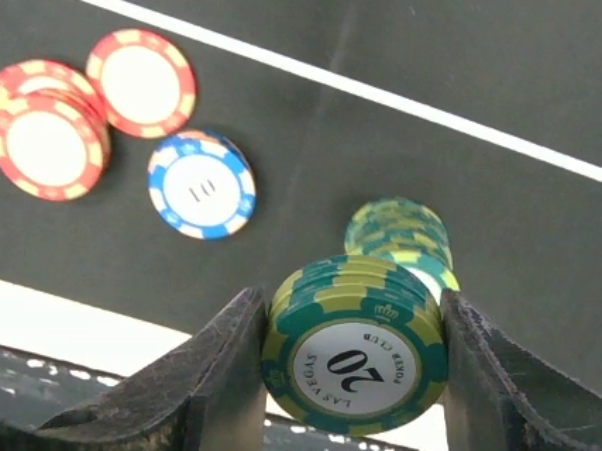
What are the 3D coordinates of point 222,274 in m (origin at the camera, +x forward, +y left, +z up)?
(0.270, 0.033, -0.021)

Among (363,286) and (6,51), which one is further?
(6,51)

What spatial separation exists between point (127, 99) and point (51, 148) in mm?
33

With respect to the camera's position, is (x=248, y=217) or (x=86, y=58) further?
(x=248, y=217)

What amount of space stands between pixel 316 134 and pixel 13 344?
6.82 inches

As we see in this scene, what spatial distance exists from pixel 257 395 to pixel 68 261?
0.177 m

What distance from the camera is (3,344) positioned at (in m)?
0.295

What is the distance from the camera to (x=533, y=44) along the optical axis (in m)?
0.219

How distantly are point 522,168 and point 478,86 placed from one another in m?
0.039

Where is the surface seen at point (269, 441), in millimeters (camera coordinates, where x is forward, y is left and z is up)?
(304, 15, -107)

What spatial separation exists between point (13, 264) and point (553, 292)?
0.236 m

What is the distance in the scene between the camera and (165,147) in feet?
0.783

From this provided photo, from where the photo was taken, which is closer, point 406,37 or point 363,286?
point 363,286

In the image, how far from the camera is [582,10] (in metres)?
0.213

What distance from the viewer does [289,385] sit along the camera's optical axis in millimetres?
135

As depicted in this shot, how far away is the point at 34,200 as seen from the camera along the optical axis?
0.863 ft

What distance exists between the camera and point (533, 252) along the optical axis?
254 mm

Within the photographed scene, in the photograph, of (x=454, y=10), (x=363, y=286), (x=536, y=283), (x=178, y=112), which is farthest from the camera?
(x=536, y=283)

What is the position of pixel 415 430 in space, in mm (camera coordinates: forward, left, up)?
(298, -57, -101)

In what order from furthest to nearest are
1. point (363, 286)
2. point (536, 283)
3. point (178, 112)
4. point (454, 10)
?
point (536, 283)
point (178, 112)
point (454, 10)
point (363, 286)

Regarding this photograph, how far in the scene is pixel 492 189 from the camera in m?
0.244

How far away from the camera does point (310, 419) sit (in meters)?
0.139

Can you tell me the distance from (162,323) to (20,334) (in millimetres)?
67
